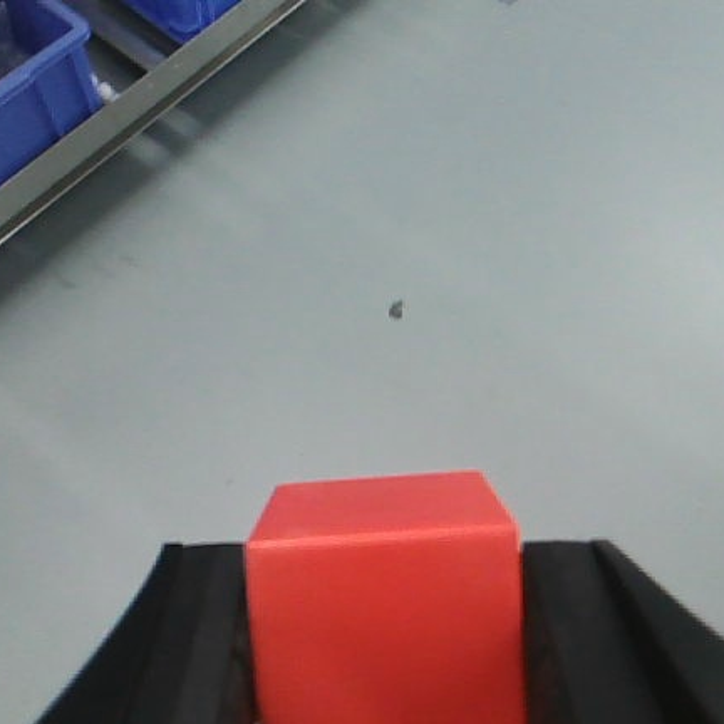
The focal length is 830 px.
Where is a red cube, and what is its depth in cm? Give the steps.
Position in the image: (386, 579)
Opposite edges: (253, 644), (521, 625)
Size in the image = sqrt((521 - 253)^2 + (644 - 625)^2) = 269 px
Real size: about 3.4 cm
Depth = focal length * real size / size in the image = 830 * 3.4 / 269 = 10.5 cm
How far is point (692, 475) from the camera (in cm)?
121.2
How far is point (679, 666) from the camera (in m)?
0.080
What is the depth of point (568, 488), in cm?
122.1
